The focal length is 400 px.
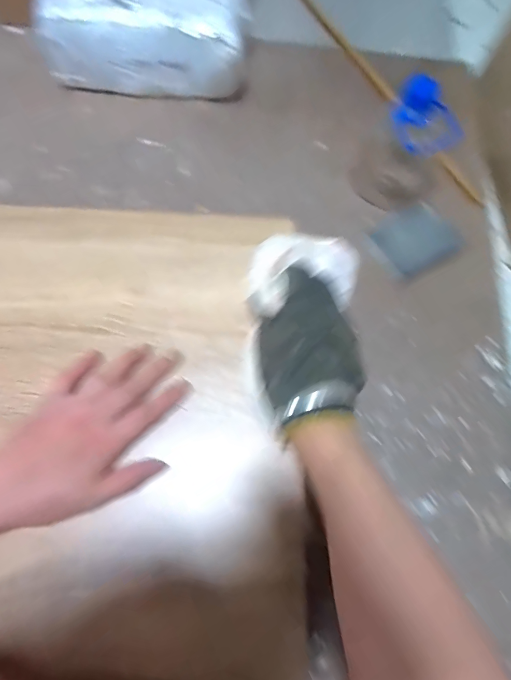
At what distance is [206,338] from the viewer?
1.169ft

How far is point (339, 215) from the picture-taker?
0.498m

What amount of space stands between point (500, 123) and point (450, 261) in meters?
0.210

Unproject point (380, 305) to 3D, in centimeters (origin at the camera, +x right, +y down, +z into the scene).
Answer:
(13.8, -3.9, 44.6)

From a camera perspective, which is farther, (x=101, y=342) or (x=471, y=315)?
(x=471, y=315)

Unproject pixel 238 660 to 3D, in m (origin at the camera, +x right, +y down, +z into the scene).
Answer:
(-0.012, 0.215, 0.271)

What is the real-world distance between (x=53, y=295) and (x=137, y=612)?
0.266 m

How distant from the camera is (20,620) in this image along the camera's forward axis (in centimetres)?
27.3

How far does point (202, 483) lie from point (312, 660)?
0.183 m

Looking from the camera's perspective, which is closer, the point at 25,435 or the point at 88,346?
the point at 25,435

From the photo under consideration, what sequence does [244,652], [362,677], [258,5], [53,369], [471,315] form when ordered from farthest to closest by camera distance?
[258,5]
[471,315]
[53,369]
[244,652]
[362,677]

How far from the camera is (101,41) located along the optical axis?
0.489 metres

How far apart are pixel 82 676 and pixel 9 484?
0.441ft

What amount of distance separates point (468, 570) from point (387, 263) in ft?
1.044

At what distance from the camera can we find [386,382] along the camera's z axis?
426mm

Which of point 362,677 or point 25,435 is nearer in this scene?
point 362,677

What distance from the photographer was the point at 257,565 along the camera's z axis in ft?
0.981

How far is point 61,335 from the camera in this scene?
352 millimetres

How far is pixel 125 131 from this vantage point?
1.739 ft

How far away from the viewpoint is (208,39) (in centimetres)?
48.1

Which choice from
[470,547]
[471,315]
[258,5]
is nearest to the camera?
[470,547]

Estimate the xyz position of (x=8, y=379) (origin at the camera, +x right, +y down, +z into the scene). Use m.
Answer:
(-0.205, 0.033, 0.335)

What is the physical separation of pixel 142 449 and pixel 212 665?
152 mm
